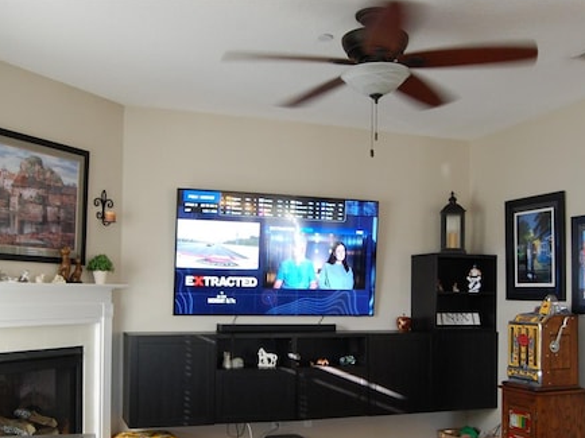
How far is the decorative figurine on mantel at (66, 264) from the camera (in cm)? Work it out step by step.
Opposite edges: (68, 246), (64, 280)
Actual size ≈ 23.0 cm
Apparent size = √((68 − 64)² + (280 − 246)²) = 34 px
Focal length ≈ 630 px
Distance = focal length × actual size ÷ apparent size = 630 × 23.0 ÷ 34 = 426.2 cm
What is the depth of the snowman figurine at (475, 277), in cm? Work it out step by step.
Opposite edges: (474, 264), (473, 293)
Actual size ≈ 23.6 cm
Apparent size = √((474 − 473)² + (293 − 264)²) = 29 px
Distance = focal length × actual size ÷ apparent size = 630 × 23.6 ÷ 29 = 512.7 cm
